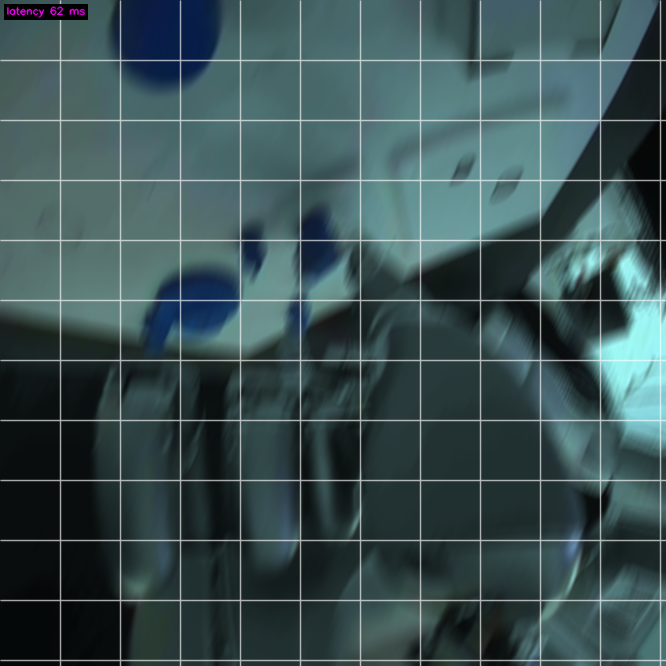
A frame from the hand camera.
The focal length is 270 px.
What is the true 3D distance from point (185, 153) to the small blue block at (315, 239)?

7.1 centimetres

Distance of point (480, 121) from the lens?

11.0 centimetres

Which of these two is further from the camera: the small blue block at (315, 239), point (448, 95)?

The small blue block at (315, 239)

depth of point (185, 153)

9.0 centimetres

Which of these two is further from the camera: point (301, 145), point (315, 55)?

Point (301, 145)

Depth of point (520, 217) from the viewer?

22.0 centimetres

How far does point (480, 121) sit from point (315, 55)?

9.0 centimetres

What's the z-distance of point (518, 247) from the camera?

31.0 centimetres

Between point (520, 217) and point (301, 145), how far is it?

23.0 centimetres

